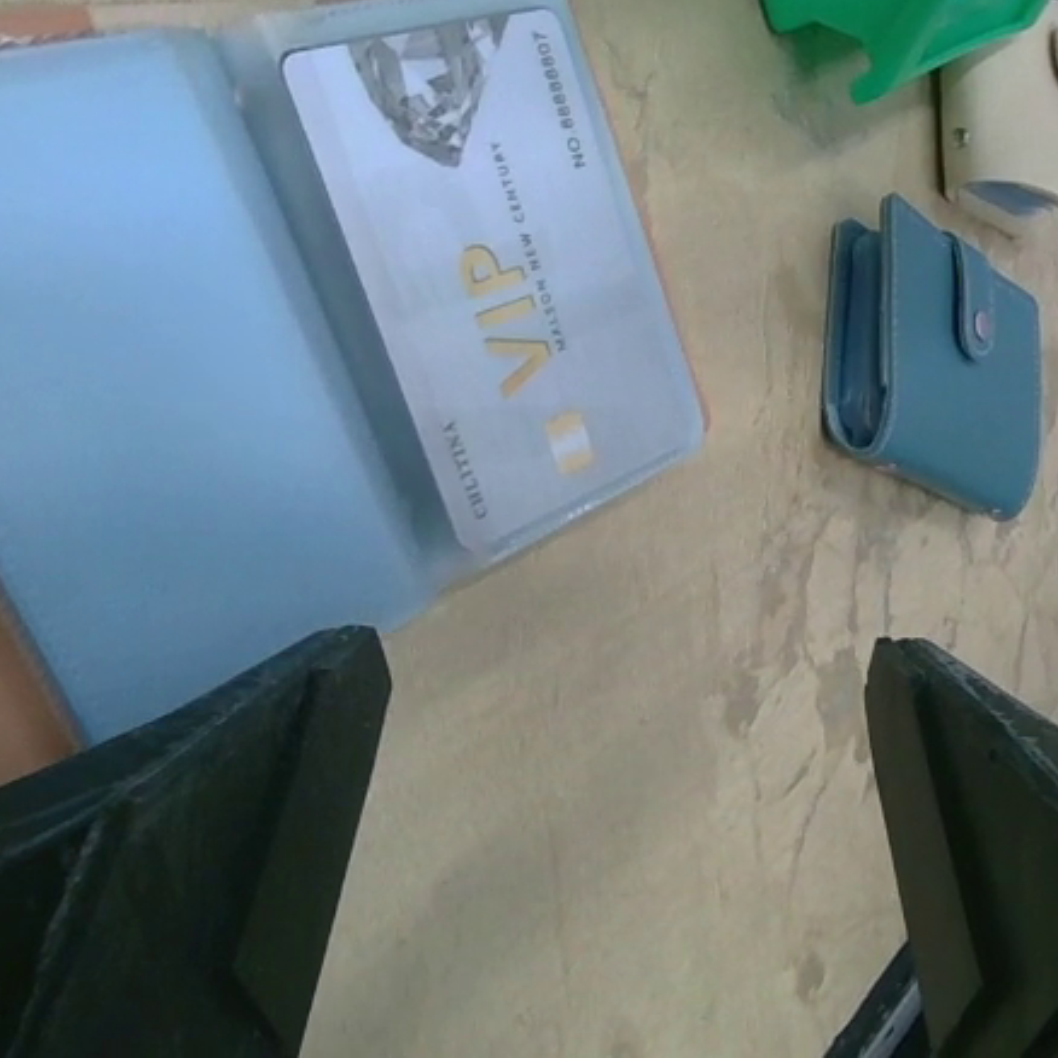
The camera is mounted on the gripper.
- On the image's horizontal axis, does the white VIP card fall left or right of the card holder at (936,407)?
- left
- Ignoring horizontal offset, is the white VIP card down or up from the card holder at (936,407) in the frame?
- up
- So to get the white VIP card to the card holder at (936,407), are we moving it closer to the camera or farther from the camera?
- farther
